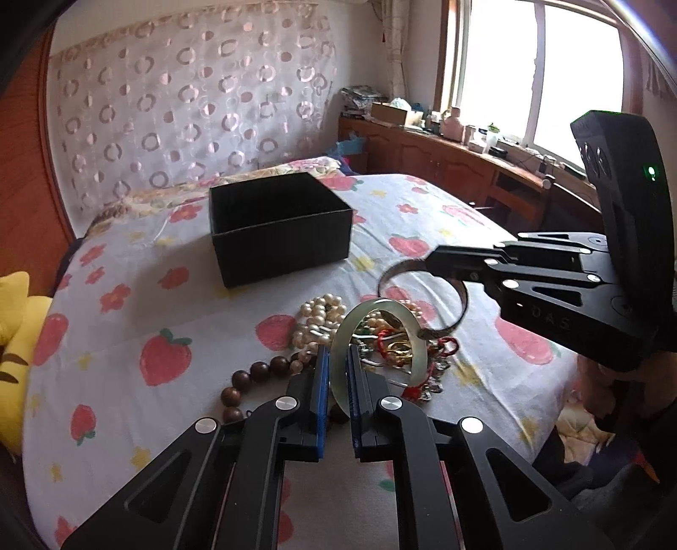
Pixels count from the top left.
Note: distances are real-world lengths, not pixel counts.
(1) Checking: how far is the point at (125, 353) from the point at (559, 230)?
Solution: 96.9 cm
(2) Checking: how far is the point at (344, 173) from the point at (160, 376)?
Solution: 131.1 cm
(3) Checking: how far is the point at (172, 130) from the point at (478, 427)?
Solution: 215.8 cm
